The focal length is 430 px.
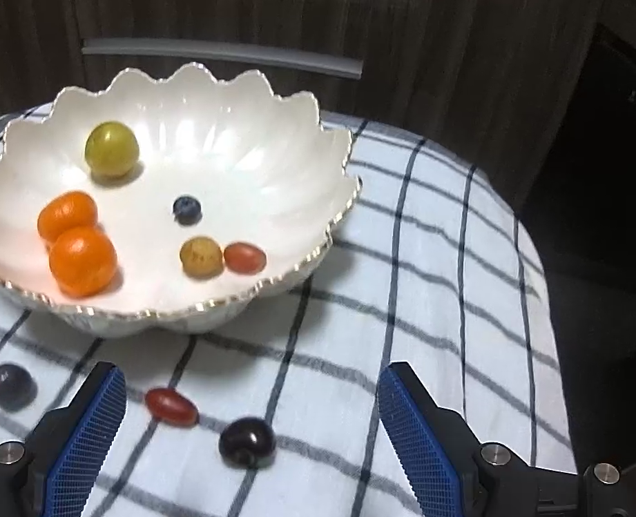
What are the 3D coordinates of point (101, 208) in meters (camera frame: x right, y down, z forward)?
(-0.170, -0.040, 0.305)

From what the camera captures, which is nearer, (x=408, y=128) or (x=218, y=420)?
(x=218, y=420)

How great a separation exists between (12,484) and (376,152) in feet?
1.31

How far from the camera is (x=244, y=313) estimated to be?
0.27 m

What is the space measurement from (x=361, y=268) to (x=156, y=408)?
0.560 feet

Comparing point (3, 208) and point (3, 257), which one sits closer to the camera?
point (3, 257)

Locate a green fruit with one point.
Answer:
(112,148)

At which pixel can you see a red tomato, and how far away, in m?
(170, 405), 0.204 m

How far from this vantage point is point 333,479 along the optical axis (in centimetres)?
20.1

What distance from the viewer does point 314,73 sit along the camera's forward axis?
74.1cm

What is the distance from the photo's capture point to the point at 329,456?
8.25 inches

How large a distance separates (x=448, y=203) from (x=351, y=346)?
175mm

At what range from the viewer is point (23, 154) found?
0.919 ft

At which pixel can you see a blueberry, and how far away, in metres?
(186, 208), 0.298 metres

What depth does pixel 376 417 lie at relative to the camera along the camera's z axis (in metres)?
0.23

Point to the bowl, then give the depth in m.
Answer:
[302, 162], 0.330 m

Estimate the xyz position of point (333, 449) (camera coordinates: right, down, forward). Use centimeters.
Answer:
(1.1, 10.2, 21.3)

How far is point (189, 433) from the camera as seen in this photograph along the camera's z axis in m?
0.21

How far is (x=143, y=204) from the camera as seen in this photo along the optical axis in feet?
1.03

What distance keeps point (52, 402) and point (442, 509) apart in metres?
0.22

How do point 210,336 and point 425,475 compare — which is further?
point 210,336
